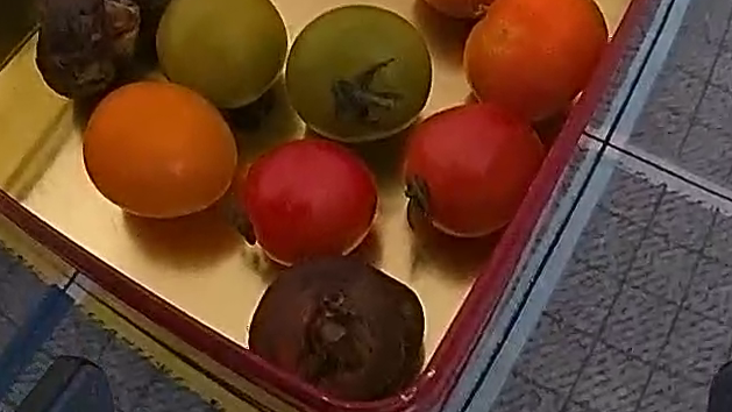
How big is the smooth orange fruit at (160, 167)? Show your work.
Real size ≈ 3.5 cm
Opposite edges: (160, 80), (160, 220)
Size in the image = 220 − 80 = 140 px
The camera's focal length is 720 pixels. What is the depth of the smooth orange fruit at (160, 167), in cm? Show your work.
Distance = focal length × real size / size in the image = 720 × 3.5 / 140 = 18.0 cm
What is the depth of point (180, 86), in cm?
17.4
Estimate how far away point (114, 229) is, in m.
0.180
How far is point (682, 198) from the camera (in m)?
0.185
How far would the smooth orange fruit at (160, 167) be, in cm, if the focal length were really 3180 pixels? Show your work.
Distance = focal length × real size / size in the image = 3180 × 3.5 / 140 = 79.5 cm
